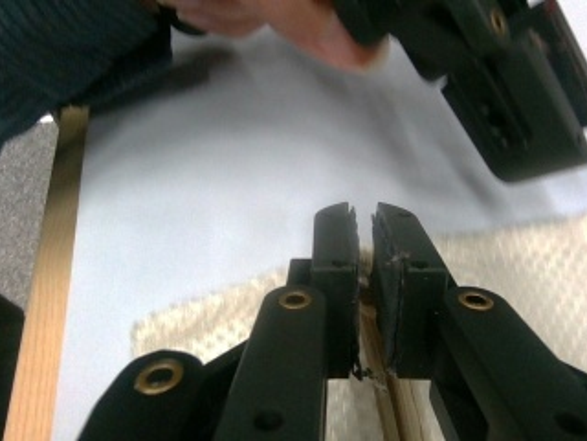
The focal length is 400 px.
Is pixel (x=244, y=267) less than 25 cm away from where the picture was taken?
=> Yes
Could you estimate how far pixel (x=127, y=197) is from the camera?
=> Close to 15.8 cm.
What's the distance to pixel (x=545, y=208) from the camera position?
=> Close to 13.6 cm.
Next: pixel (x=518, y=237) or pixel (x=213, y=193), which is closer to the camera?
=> Pixel (x=518, y=237) is in front.
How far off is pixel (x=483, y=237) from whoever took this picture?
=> About 12.8 cm.
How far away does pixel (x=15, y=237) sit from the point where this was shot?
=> Pixel (x=15, y=237) sits about 91.5 cm away.
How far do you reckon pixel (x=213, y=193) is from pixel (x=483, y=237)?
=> About 9.8 cm.
